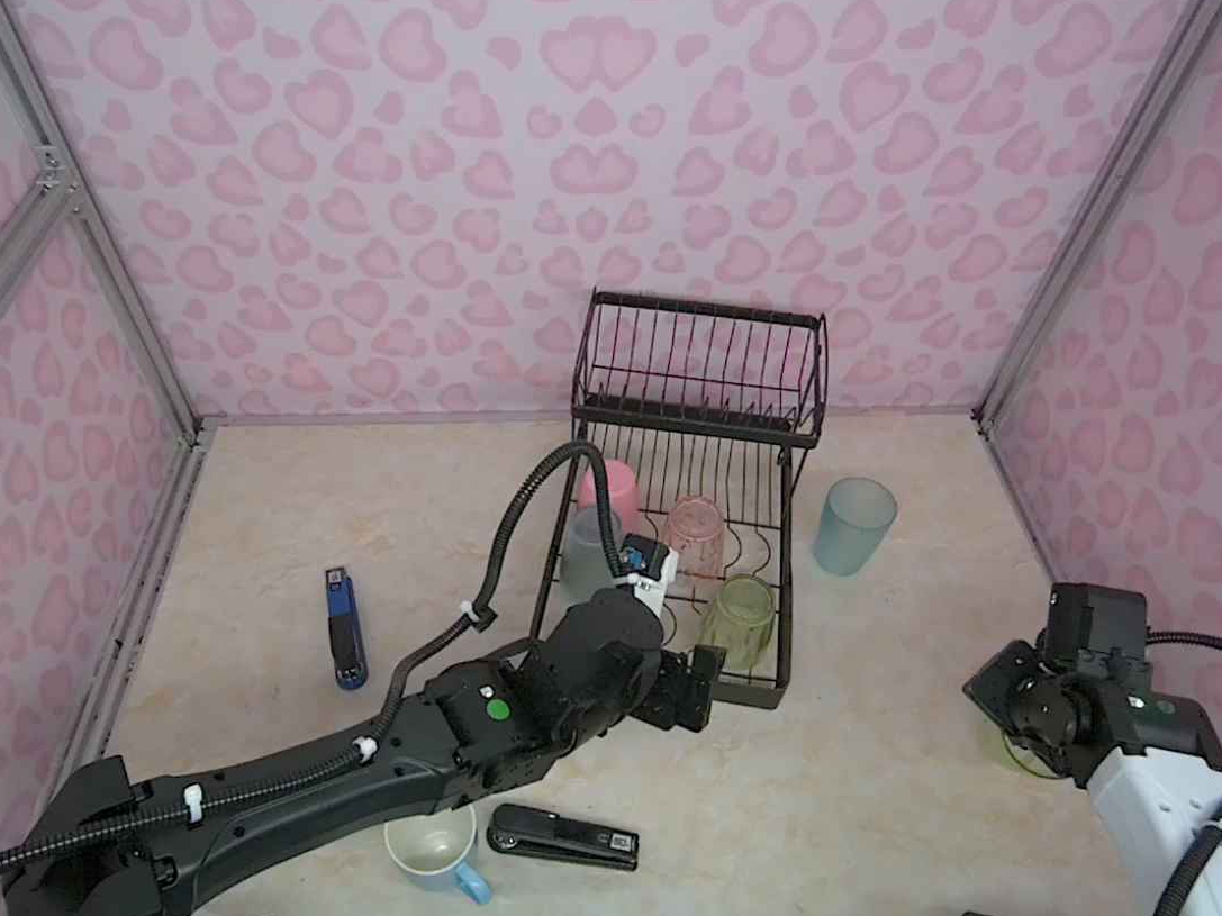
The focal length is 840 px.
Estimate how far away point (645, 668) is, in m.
0.556
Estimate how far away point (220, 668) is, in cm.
98.5
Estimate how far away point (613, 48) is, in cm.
88.4
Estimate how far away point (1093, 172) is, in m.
0.978
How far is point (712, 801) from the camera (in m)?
0.877
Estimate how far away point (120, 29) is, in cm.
85.4
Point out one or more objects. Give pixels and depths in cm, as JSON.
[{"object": "white mug blue handle", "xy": [432, 853], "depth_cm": 83.9}, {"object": "black stapler", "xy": [514, 827], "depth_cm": 80.6}]
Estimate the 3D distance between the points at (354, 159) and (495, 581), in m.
0.608
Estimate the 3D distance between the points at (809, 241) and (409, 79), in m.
0.517
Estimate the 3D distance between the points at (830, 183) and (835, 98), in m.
0.098
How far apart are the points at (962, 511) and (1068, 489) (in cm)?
13.4
